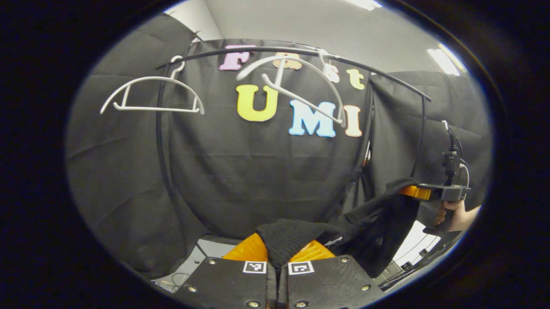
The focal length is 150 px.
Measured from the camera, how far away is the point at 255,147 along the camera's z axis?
1027 millimetres

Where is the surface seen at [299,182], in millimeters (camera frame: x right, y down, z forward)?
(196, 252, 1099)

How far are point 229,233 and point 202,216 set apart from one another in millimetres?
307

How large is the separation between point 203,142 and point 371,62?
1.618 m

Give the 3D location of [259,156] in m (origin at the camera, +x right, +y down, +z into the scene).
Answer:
(-0.113, 0.020, 1.037)

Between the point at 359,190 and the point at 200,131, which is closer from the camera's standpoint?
the point at 200,131

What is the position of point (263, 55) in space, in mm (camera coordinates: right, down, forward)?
(-108, -1024, 1005)

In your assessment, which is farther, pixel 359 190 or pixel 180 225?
pixel 359 190

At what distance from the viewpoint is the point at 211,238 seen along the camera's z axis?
1.081 m

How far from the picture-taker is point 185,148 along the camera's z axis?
91.8 centimetres

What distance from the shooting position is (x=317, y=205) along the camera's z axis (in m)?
1.138

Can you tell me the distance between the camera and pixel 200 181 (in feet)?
3.180

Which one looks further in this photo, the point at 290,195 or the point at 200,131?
the point at 290,195

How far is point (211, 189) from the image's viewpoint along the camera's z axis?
3.258ft

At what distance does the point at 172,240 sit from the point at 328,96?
1859 mm

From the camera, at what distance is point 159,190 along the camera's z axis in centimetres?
72.8

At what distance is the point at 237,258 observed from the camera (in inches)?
2.94

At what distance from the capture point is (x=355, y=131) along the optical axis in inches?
44.91

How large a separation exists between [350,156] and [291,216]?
79.0 cm

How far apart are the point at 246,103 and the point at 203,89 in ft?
1.270

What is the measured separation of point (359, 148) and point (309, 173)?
563mm
